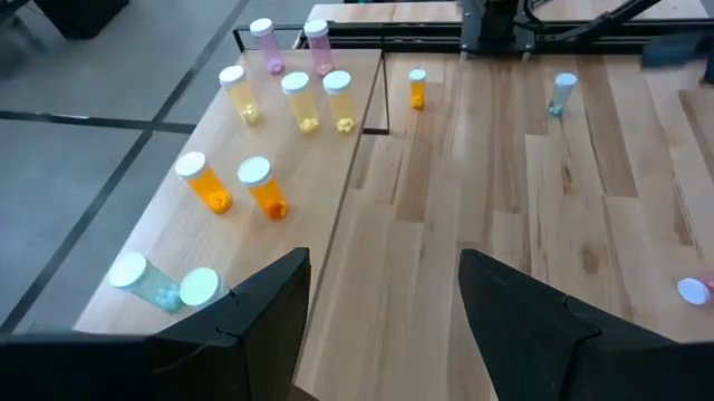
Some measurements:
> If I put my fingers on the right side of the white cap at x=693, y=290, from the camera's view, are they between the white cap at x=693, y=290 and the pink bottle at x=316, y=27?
No.
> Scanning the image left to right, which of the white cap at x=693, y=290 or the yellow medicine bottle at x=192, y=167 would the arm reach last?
The white cap.
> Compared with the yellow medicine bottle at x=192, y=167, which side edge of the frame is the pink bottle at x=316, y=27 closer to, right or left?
Right.
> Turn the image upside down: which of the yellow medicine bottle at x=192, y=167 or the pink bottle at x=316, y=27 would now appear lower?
The pink bottle.
